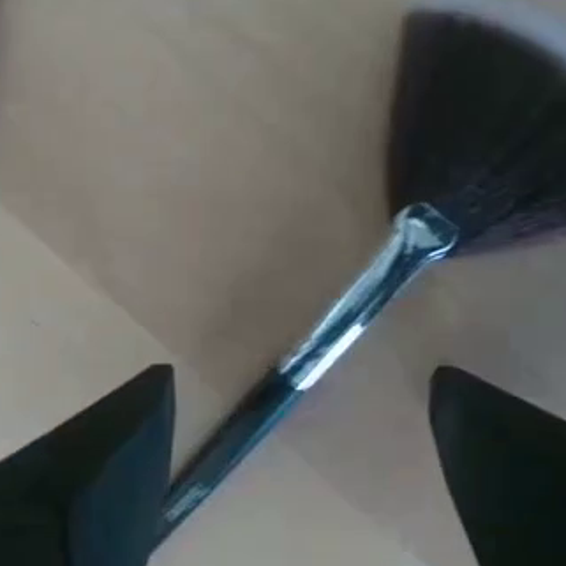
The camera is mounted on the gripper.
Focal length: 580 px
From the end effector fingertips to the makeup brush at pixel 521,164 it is 5.7 cm.
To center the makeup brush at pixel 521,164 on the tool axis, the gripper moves 3.6 cm to the right and 4.4 cm up.
